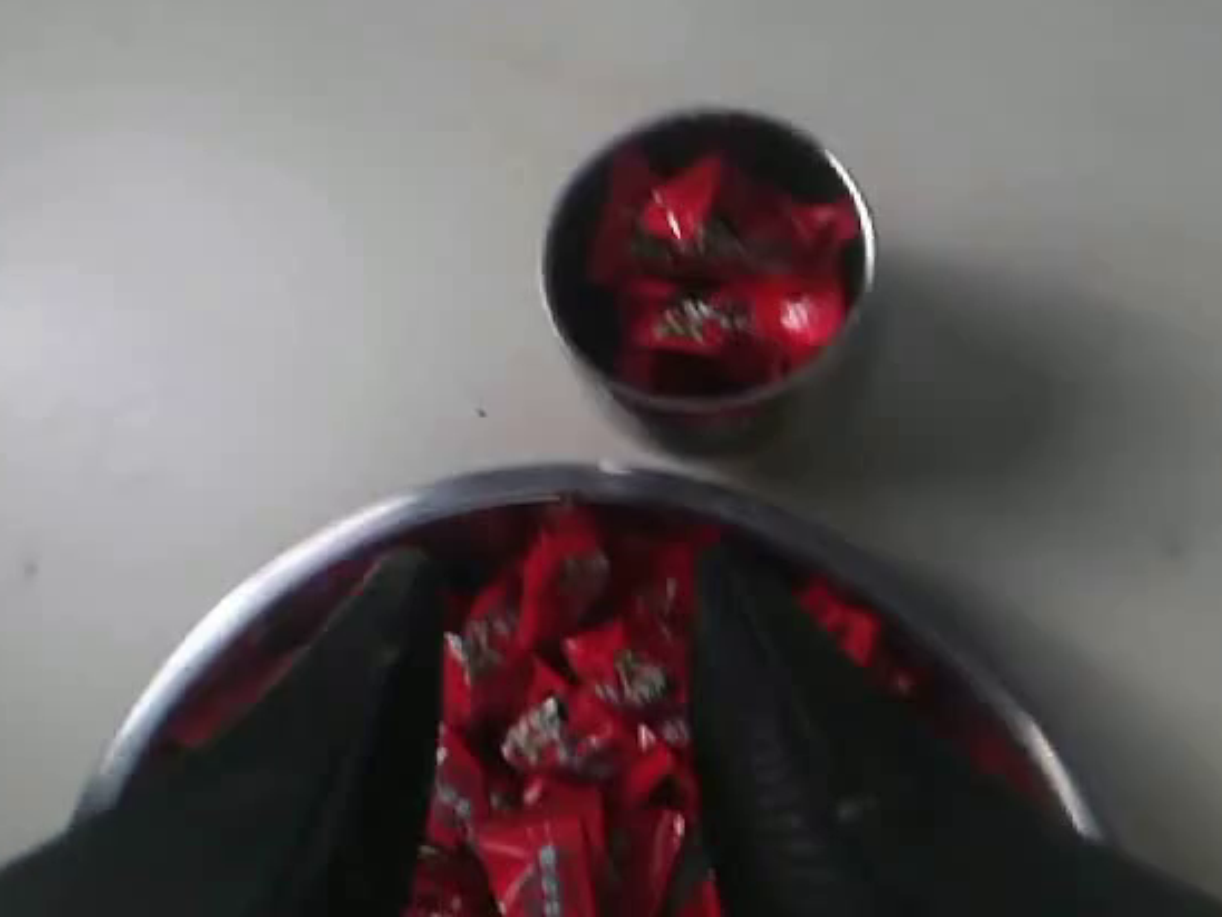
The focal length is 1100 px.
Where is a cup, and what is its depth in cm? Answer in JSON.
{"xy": [694, 429], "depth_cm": 22.6}
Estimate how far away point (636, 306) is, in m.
0.233
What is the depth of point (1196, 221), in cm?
27.2
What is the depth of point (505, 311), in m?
0.305
